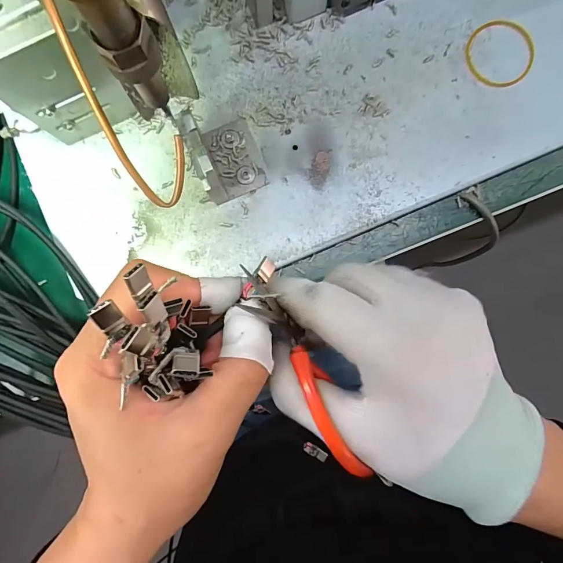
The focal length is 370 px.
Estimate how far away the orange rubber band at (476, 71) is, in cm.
25.9
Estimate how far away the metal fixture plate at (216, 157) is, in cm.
23.8
